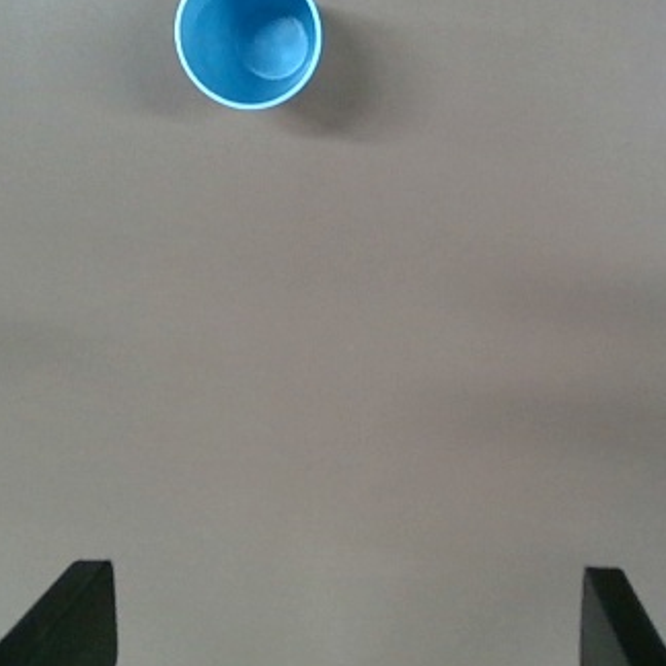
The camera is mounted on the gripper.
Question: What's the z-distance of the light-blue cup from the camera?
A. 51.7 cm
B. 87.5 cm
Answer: A

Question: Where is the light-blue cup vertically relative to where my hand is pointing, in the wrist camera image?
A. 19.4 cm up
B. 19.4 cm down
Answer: A

